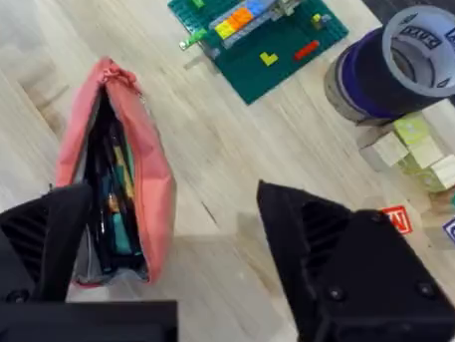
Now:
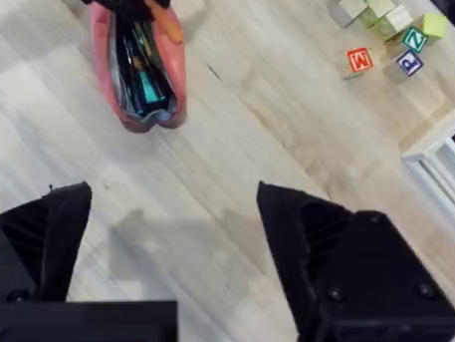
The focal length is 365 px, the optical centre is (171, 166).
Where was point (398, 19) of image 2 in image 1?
[448, 173]
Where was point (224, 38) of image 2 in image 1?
[227, 172]
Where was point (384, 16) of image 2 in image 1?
[429, 167]
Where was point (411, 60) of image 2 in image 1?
out of view
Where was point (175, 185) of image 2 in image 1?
out of view
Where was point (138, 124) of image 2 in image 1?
[104, 283]
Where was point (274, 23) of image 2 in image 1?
[290, 158]
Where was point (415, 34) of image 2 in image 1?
out of view
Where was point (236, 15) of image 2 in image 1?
[244, 145]
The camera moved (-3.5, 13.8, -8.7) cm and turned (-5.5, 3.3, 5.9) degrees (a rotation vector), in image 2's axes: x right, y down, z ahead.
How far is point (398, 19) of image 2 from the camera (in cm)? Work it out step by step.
Match in image 1: (448, 173)
Lens distortion: small
Corrected for the turn = (448, 173) rotated by (5.5, -3.3, -5.9) degrees = (415, 112)
Disparity in y = 112 - 19 = 93 px
Pixels from centre = 112 - 166 = -54 px
Depth = (focal length · move down - pixels from centre · move ahead) / disparity = (365 · 13.8 - (-54) · (-8.7)) / 93 = (5037 - 469.8) / 93 = 4567.2 / 93 = 49.1 cm
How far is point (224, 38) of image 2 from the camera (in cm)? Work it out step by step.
Match in image 1: (227, 172)
Lens distortion: small
Corrected for the turn = (227, 172) rotated by (5.5, -3.3, -5.9) degrees = (204, 132)
Disparity in y = 132 - 38 = 94 px
Pixels from centre = 132 - 166 = -34 px
Depth = (focal length · move down - pixels from centre · move ahead) / disparity = (365 · 13.8 - (-34) · (-8.7)) / 94 = (5037 - 295.8) / 94 = 4741.2 / 94 = 50.4 cm
